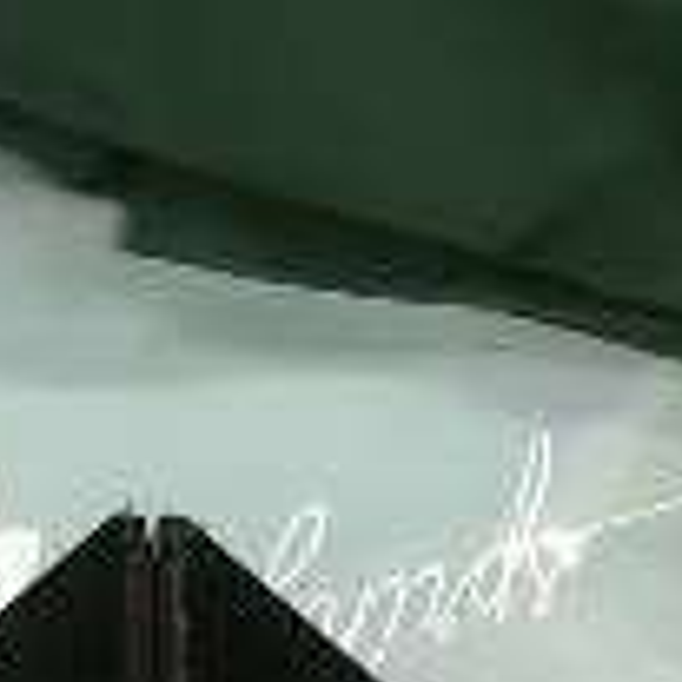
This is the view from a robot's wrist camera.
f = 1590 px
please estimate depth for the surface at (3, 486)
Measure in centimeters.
Close to 31.5 centimeters.
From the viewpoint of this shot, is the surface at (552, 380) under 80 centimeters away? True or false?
True
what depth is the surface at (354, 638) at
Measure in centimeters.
Estimated at 36.3 centimeters.
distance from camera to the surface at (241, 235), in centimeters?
I'd say 33.8 centimeters.
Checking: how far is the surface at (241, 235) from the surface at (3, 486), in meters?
Approximately 0.073 meters.
